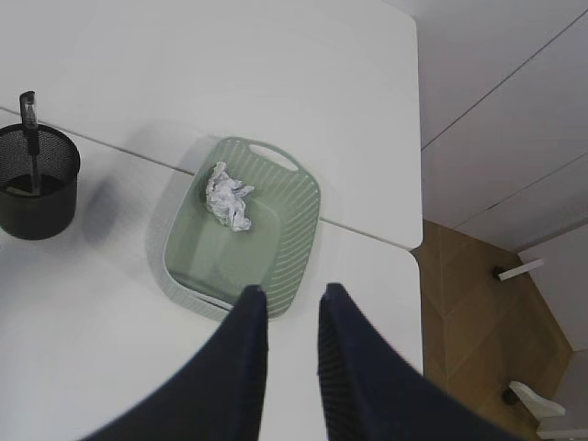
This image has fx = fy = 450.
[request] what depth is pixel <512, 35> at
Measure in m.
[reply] 1.029 meters.
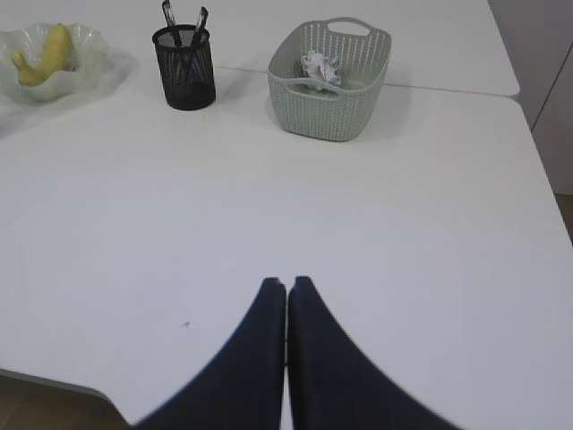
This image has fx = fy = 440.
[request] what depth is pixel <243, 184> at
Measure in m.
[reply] 0.558 meters.
